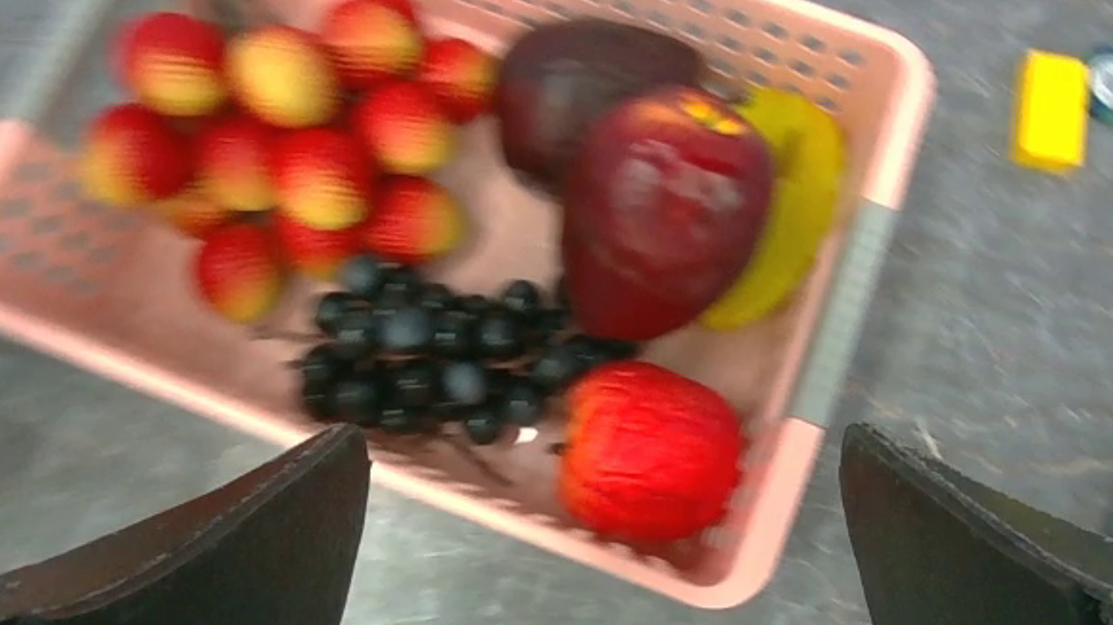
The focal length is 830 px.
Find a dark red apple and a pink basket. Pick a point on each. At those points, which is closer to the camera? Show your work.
Dark red apple: at (668, 181), depth: about 24.9 cm
Pink basket: at (48, 267), depth: about 30.8 cm
Depths: 24.9 < 30.8
Closer to the camera: dark red apple
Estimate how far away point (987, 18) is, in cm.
39.1
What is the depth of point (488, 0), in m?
0.356
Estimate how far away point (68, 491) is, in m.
0.333
